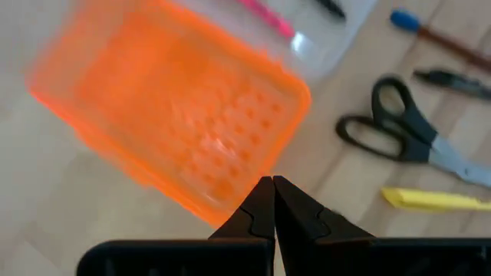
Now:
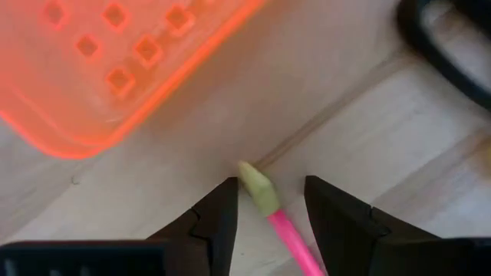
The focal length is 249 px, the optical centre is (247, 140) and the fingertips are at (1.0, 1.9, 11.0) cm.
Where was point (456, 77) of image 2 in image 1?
[371, 150]
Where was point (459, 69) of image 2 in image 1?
[369, 147]
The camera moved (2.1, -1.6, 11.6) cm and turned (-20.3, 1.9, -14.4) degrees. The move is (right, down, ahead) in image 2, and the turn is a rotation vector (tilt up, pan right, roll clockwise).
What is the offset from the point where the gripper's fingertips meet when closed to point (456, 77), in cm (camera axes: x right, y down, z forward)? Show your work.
Match in image 1: (371, 150)
Lens distortion: small
With the camera's turn undone = (371, 150) rotated by (20.3, -1.9, 14.4) degrees = (369, 92)
Disparity in x = 369 - 456 = -87 px
Pixels from centre = 369 - 247 = 122 px
Depth = (focal length * move right - pixels from centre * move ahead) / disparity = (249 * 2.1 - 122 * 11.6) / (-87) = (522.9 - 1415.2) / (-87) = -892.3 / (-87) = 10.3 cm
Right of the camera ≈ 8.8 cm
Down from the camera ≈ -2.7 cm
From the fingertips = (right, down, depth) - fingertips = (8.8, -2.7, 10.3) - (1.0, 1.9, 11.0) = (7.8, -4.6, -0.7) cm
Is that point where the fingertips would close? no
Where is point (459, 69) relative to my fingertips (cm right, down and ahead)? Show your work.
Match in image 1: (369, 147)
Lens distortion: small
With the camera's turn undone = (369, 147) rotated by (20.3, -1.9, 14.4) degrees = (368, 88)
Disparity in x = 368 - 459 = -91 px
Pixels from centre = 368 - 247 = 121 px
Depth = (focal length * move right - pixels from centre * move ahead) / disparity = (249 * 2.1 - 121 * 11.6) / (-91) = (522.9 - 1403.6) / (-91) = -880.7 / (-91) = 9.7 cm
Right of the camera = (x - centre x) * depth / focal length = (459 - 247) * 9.7 / 249 = 8.3 cm
Down from the camera = (y - centre y) * depth / focal length = (69 - 140) * 9.7 / 249 = -2.8 cm
From the fingertips = (right, down, depth) - fingertips = (8.3, -2.8, 9.7) - (1.0, 1.9, 11.0) = (7.3, -4.7, -1.3) cm
Is that point where the fingertips would close? no
